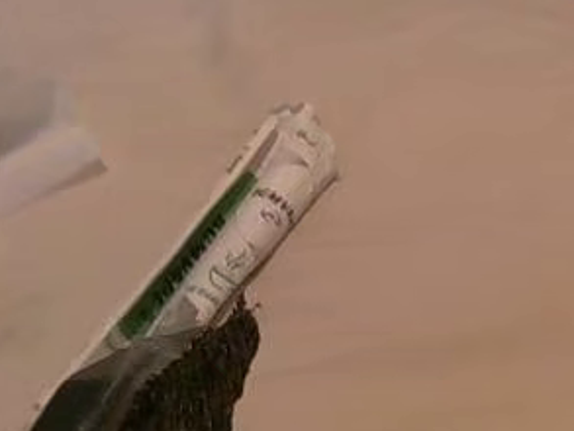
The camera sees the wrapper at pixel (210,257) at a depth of 25.8 cm.
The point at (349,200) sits 28.0 cm from the camera.
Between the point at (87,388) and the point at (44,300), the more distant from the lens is the point at (44,300).
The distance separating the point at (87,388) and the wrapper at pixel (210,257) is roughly 17.7 cm.
